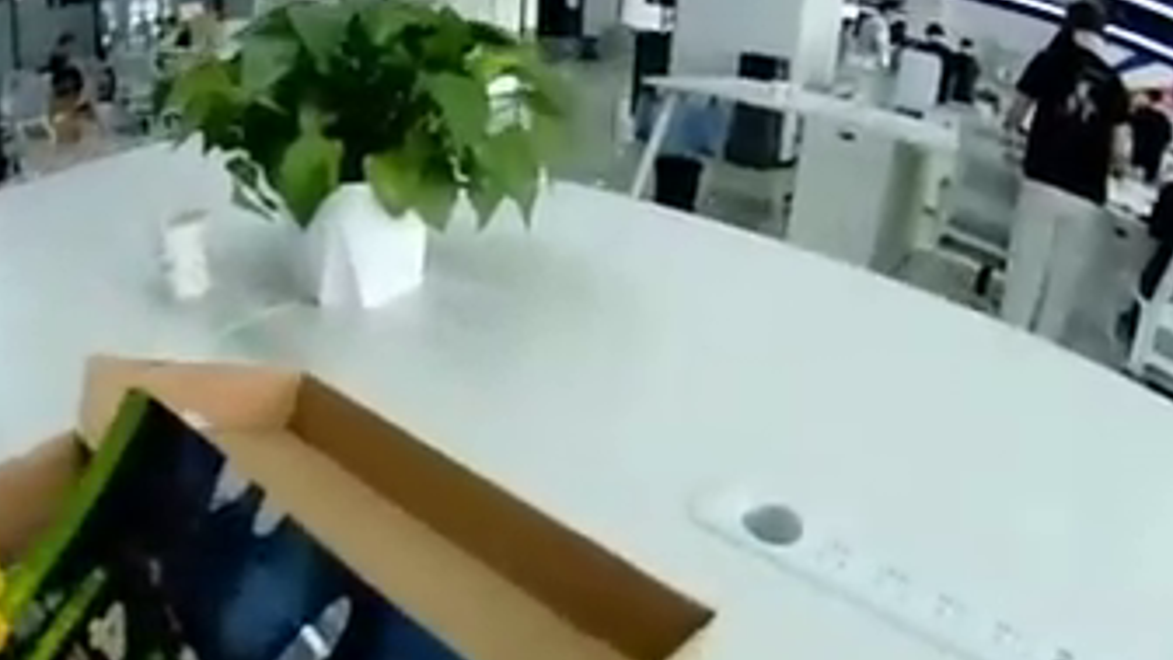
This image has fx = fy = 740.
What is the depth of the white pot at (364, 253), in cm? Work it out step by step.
True span ≈ 12.0 cm
Opposite edges: (301, 244), (424, 244)
Span in pixels = 424 − 301 = 123 px
Depth = focal length × true span / span in pixels = 740 × 12.0 / 123 = 72.2 cm
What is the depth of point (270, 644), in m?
0.15
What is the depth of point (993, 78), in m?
4.68
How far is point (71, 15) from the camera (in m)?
4.93
